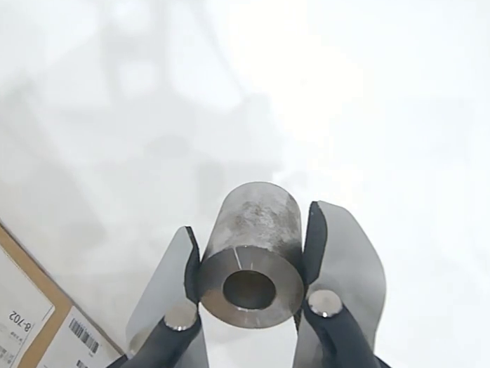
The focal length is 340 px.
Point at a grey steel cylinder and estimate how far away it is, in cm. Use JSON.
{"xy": [249, 272], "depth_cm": 11.5}
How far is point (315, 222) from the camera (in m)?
0.117
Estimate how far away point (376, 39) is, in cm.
17.6
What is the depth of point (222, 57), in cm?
17.8
